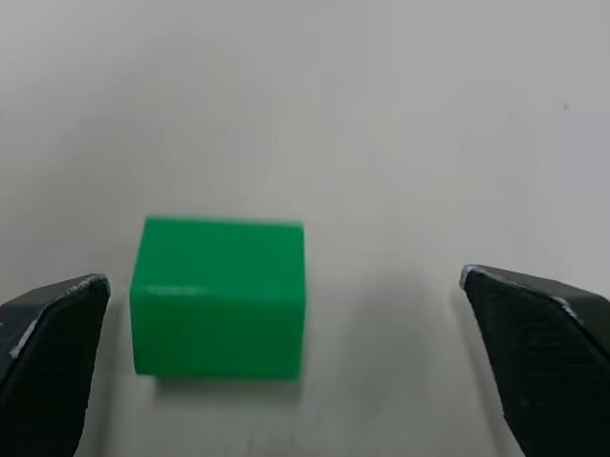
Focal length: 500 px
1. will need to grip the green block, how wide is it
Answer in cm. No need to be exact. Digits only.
3
